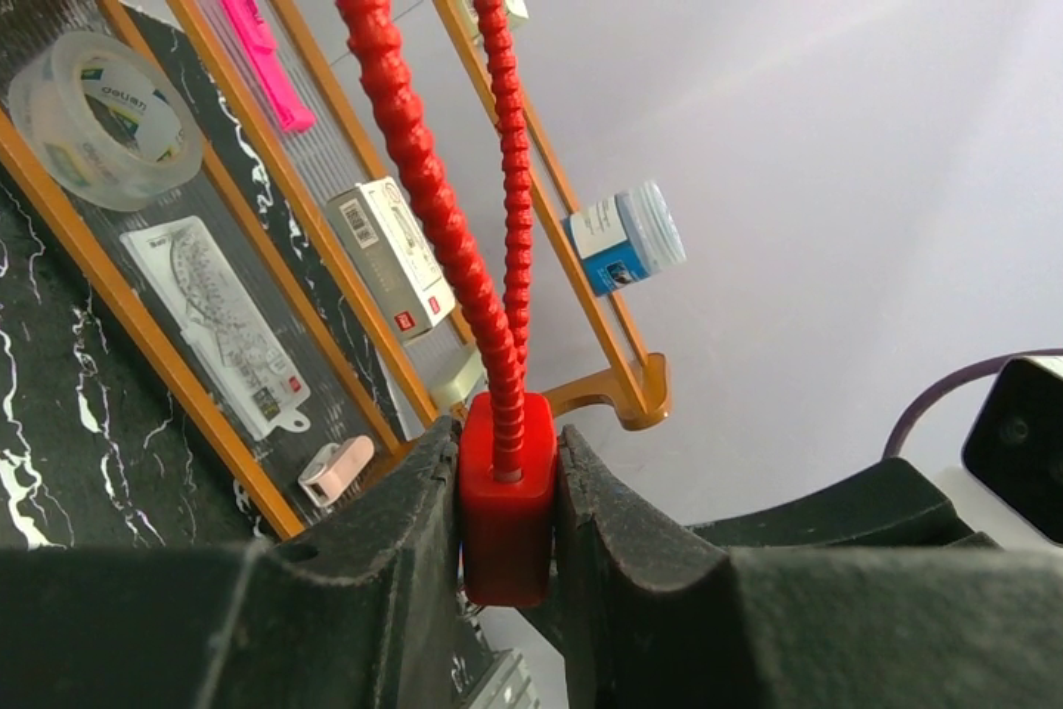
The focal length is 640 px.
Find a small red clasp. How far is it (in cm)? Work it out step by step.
Pixel: (505, 508)
Edges: (461, 496), (552, 501)
Span in pixels = sqrt((552 - 461)^2 + (501 - 496)^2) = 91 px
True span: about 1.6 cm
Depth = focal length * true span / span in pixels = 640 * 1.6 / 91 = 11.3 cm
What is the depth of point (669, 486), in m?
0.678
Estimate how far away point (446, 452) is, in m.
0.122
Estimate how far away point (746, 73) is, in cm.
61.1
